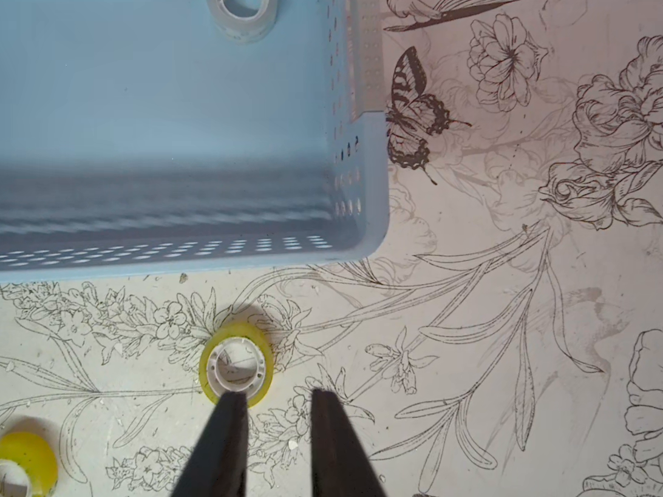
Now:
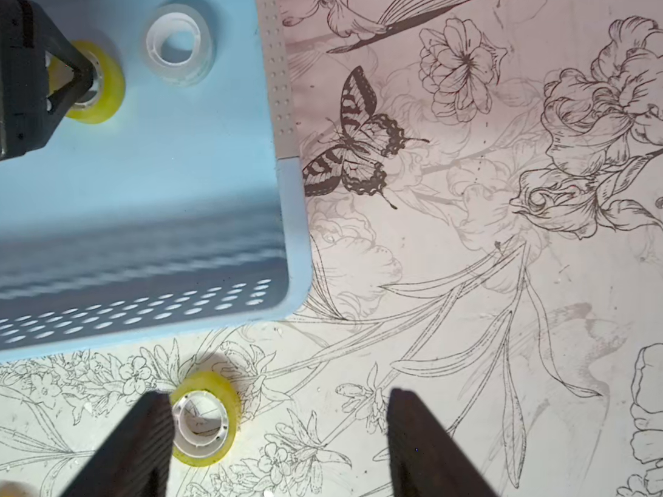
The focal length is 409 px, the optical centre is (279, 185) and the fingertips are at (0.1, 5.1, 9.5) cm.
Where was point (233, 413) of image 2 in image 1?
[268, 362]
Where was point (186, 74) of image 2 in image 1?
[249, 30]
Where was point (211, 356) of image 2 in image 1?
[248, 307]
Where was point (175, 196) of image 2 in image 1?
[227, 148]
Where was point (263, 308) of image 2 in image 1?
[338, 250]
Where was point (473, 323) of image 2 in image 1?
[497, 297]
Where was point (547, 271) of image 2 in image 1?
[566, 256]
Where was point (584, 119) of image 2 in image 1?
[610, 122]
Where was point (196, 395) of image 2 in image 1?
[232, 343]
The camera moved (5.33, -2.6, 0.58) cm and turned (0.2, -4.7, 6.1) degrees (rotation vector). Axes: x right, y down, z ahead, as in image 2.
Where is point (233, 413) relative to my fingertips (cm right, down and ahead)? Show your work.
Match in image 1: (268, 362)
Lens distortion: small
With the camera's turn undone = (268, 362) rotated by (-0.2, 4.7, -6.1) degrees = (321, 363)
Parallax in x = 321 - 233 = 88 px
Pixels from centre = 321 - 279 = 42 px
Depth = (focal length · move right - pixels from centre · move ahead) / parallax = (409 · 5.33 - 42 · 0.58) / 88 = (2179.97 - 24.36) / 88 = 2155.61 / 88 = 24.5 cm
Right of the camera ≈ -2.7 cm
Down from the camera ≈ 12.7 cm
Offset = (right, down, depth) - fingertips = (-2.7, 12.7, 24.5) - (0.1, 5.1, 9.5) = (-2.8, 7.6, 15.0) cm
Between the fingers? no
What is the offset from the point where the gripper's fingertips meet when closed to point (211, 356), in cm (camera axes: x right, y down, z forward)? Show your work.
Match in image 1: (248, 307)
Lens distortion: small
With the camera's turn undone = (248, 307) rotated by (-0.2, 4.7, -6.1) degrees = (295, 309)
Parallax in x = 295 - 211 = 84 px
Pixels from centre = 295 - 279 = 16 px
Depth = (focal length · move right - pixels from centre · move ahead) / parallax = (409 · 5.33 - 16 · 0.58) / 84 = (2179.97 - 9.28) / 84 = 2170.69 / 84 = 25.8 cm
Right of the camera ≈ -4.3 cm
Down from the camera ≈ 10.1 cm
Offset = (right, down, depth) - fingertips = (-4.3, 10.1, 25.8) - (0.1, 5.1, 9.5) = (-4.4, 5.0, 16.3) cm
Between the fingers? no
